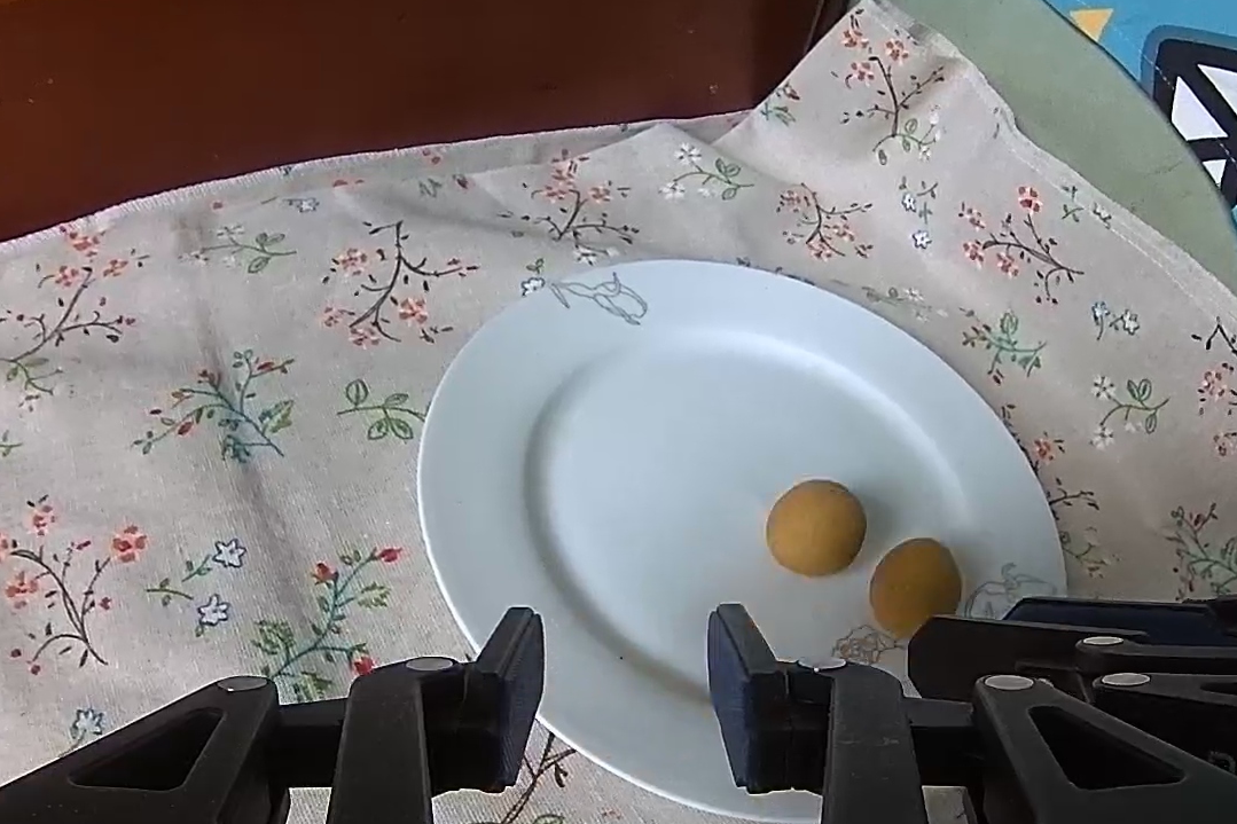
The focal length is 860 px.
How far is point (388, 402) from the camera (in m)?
0.263
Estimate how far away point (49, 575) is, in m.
0.196
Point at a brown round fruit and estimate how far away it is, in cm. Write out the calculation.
Location: (815, 522)
Opposite edges: (781, 564), (851, 494)
Size in pixels = √((851 − 781)² + (564 − 494)²) = 99 px
True size ≈ 2.9 cm
Depth = focal length × true size / size in pixels = 860 × 2.9 / 99 = 25.2 cm
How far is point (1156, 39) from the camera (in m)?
0.258
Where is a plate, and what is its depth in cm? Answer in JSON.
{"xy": [612, 439], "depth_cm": 26.6}
